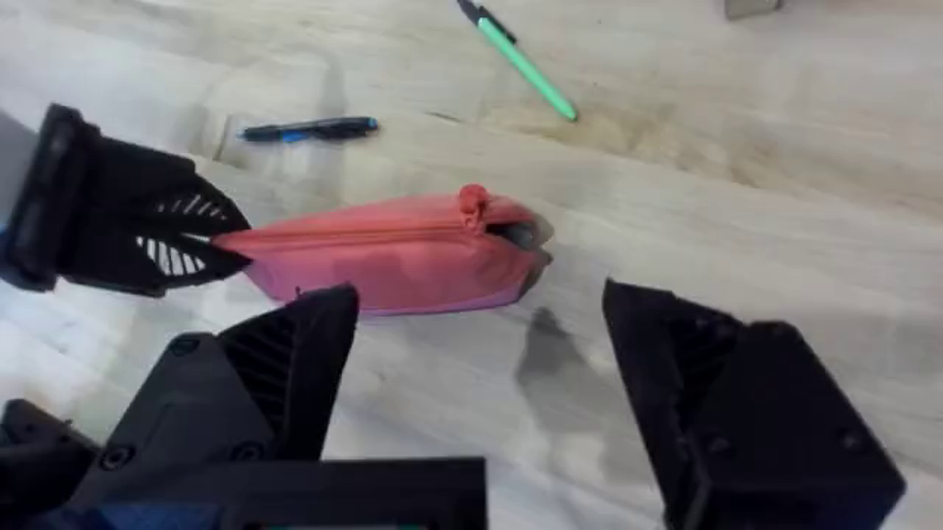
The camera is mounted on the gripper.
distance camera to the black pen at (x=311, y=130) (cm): 46.3
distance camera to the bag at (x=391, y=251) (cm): 33.4
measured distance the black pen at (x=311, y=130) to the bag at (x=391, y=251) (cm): 18.9
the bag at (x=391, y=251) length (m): 0.219
